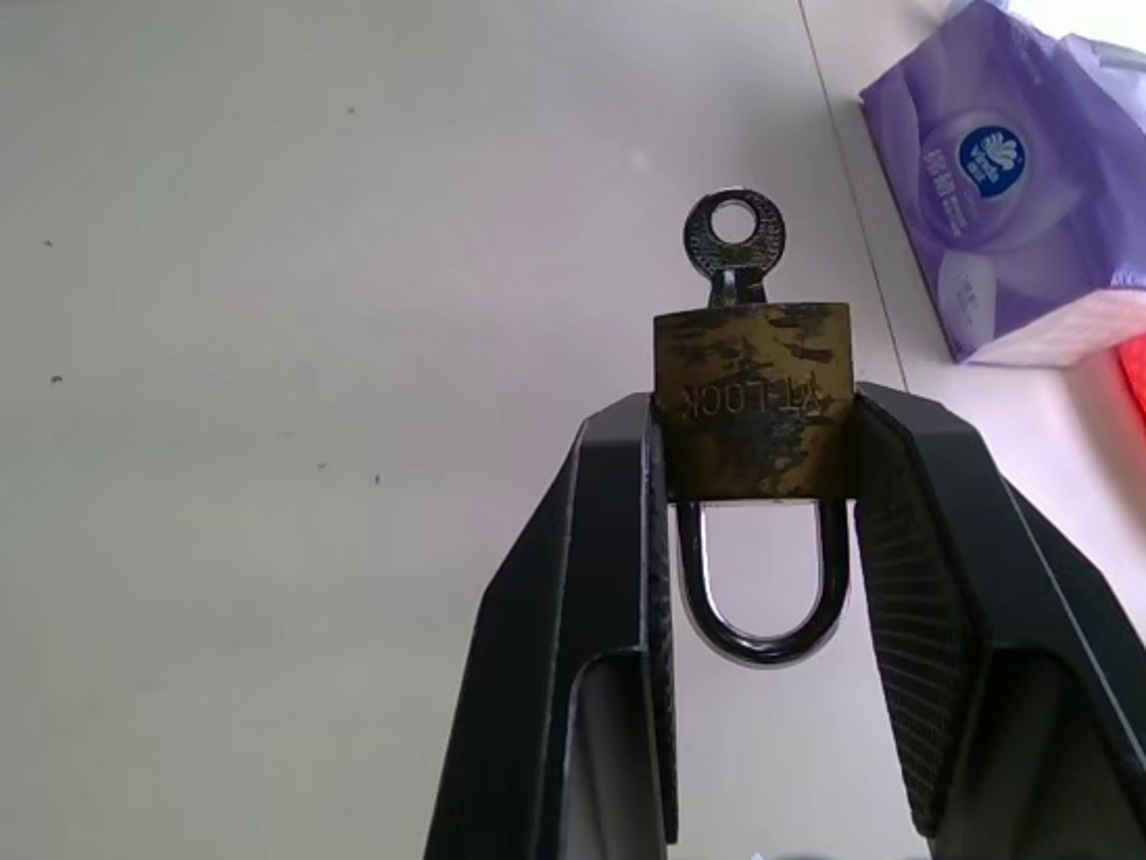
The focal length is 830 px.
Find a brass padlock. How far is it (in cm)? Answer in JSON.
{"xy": [752, 403], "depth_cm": 9.3}
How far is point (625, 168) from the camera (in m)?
0.24
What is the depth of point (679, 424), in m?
0.10
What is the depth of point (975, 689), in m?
0.06
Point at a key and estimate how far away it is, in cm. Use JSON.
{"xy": [731, 241], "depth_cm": 11.1}
